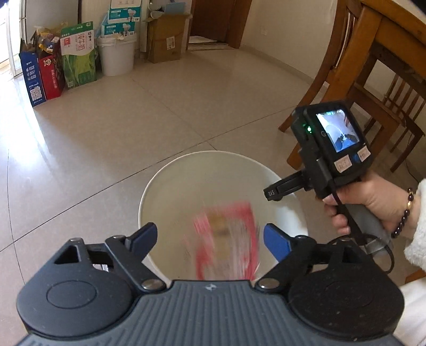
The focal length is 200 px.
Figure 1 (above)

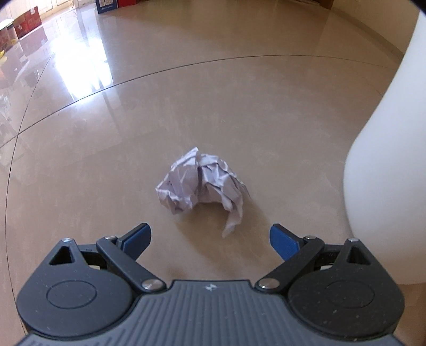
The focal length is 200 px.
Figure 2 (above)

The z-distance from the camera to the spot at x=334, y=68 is 329 mm.
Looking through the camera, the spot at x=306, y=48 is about 358 mm away.
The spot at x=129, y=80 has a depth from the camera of 269 mm.
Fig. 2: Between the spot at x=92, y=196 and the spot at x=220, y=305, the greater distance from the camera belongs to the spot at x=92, y=196.
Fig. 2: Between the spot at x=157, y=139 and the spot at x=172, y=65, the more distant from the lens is the spot at x=172, y=65.
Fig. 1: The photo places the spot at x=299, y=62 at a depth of 1906 mm.
